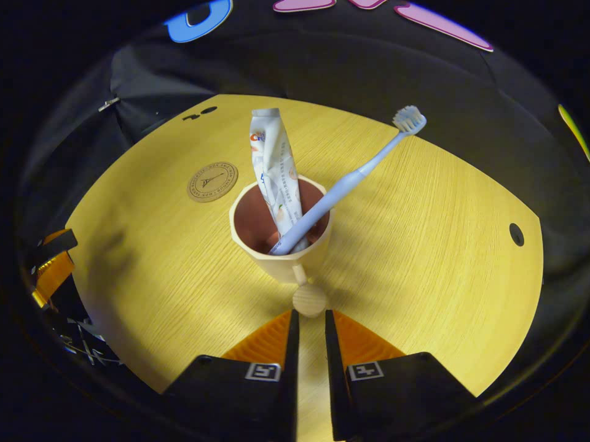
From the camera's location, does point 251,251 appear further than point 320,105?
No

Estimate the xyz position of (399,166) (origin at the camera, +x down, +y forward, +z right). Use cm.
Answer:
(-10.3, 27.9, 16.9)

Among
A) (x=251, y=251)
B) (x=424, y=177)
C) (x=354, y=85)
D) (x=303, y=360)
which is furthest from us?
(x=354, y=85)

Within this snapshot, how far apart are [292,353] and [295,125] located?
0.419 metres

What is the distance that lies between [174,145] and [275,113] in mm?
434

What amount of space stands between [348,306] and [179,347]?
0.719 feet

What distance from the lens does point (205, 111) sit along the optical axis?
1.603 feet

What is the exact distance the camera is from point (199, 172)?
0.321m

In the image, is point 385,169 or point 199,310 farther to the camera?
point 385,169

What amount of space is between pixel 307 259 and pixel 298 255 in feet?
0.060

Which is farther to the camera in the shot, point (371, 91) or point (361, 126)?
point (361, 126)

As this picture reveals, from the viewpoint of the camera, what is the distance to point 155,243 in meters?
0.249

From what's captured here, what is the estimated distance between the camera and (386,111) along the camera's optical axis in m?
0.314

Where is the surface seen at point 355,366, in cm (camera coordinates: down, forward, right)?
(7.0, 5.9, 2.4)

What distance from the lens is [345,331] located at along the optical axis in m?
0.101

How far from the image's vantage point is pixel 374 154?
299mm

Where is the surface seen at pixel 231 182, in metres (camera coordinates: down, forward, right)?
(-0.069, 0.294, -0.101)

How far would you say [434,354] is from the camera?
0.421 feet

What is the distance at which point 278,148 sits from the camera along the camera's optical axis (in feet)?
0.395

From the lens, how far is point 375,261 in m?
0.203

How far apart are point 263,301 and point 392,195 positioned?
228mm

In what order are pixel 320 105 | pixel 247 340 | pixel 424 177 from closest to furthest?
pixel 247 340 < pixel 424 177 < pixel 320 105

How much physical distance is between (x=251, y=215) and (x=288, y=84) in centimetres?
44.1
